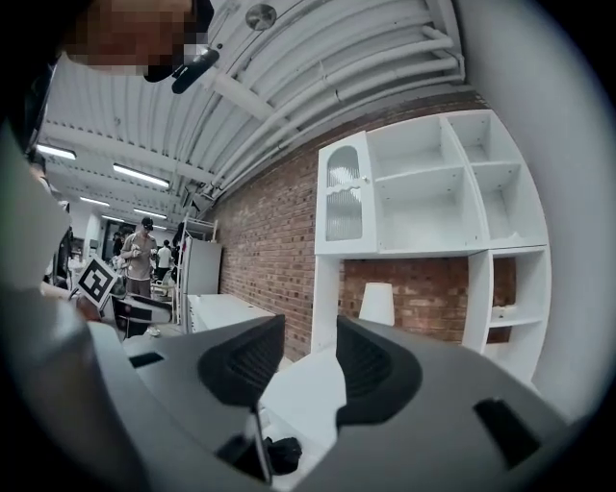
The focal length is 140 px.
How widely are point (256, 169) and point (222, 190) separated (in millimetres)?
920

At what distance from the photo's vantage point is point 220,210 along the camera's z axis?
2807mm

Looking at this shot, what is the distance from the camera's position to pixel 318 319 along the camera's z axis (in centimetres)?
68.0

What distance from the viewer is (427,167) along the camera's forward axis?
2.083 feet

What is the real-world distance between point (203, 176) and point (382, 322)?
3.538 m

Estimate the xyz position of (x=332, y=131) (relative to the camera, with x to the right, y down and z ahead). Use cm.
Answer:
(21.5, -112.9, 123.2)

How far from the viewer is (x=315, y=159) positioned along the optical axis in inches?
50.81

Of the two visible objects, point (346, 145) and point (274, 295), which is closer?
point (346, 145)

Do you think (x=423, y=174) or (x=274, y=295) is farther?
(x=274, y=295)

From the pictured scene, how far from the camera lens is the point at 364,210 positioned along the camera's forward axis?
0.583 metres

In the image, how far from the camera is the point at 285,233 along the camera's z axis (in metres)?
1.359

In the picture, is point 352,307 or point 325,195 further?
point 352,307

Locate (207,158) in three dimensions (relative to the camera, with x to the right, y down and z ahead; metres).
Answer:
(-1.821, -1.515, 2.021)

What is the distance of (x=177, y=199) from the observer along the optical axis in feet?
11.091

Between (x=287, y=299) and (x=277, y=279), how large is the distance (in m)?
0.220

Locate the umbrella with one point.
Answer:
(280, 455)

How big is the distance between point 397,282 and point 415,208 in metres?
0.422

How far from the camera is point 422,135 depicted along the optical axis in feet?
1.803
